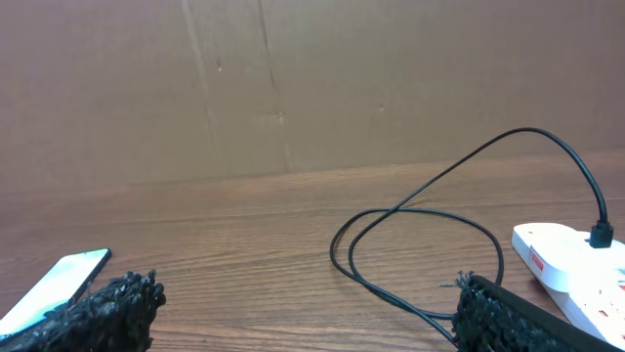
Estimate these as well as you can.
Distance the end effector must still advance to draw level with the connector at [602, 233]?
148 mm
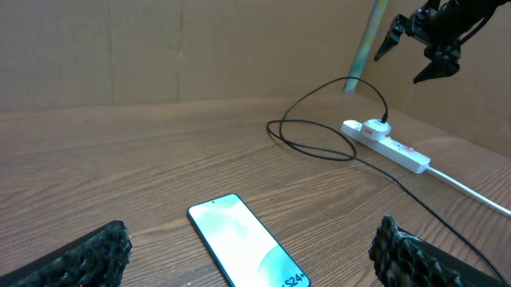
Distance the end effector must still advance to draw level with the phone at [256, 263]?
123 mm
